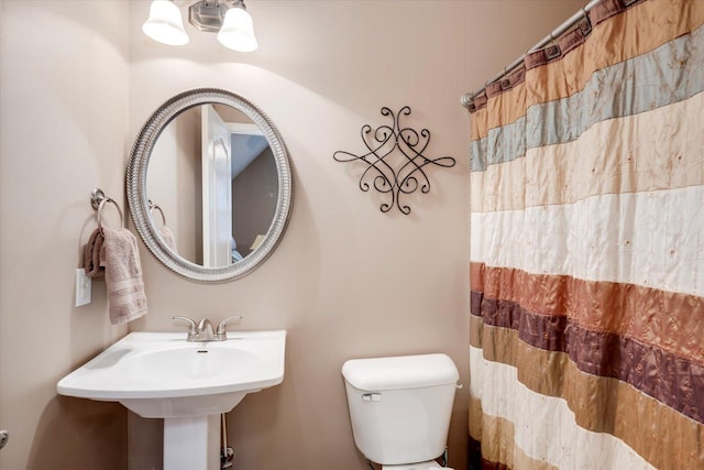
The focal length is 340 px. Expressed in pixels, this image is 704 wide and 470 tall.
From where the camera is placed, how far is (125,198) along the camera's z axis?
1.46 meters

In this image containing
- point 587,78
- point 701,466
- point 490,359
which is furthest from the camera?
point 490,359

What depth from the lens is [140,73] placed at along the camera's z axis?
1.46 meters

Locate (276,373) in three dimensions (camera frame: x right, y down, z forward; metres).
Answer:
(-0.25, 0.46, 1.13)

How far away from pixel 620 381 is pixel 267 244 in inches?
50.0

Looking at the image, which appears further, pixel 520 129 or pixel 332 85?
pixel 332 85

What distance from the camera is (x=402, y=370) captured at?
1413 millimetres

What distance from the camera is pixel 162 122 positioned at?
4.80 feet

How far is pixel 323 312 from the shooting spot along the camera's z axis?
1546 millimetres

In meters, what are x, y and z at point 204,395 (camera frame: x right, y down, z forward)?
(-0.45, 0.49, 1.05)

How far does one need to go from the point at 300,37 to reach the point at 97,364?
151 centimetres

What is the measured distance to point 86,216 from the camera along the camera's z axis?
3.96 ft

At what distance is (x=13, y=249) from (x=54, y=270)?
16 cm

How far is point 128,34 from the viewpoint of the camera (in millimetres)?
1446

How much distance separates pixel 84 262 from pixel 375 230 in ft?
3.65

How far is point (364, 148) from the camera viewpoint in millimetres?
1567

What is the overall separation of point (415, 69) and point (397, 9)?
287 millimetres

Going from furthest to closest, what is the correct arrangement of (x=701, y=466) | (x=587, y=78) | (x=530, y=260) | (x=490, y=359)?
(x=490, y=359)
(x=530, y=260)
(x=587, y=78)
(x=701, y=466)

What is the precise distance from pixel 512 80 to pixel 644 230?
0.77m

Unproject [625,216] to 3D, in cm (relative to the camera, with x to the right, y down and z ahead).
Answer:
(68, -5, 85)

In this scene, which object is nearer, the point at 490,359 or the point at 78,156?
the point at 78,156

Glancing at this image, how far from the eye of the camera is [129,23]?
1.45 m

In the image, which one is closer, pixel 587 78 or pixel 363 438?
pixel 587 78
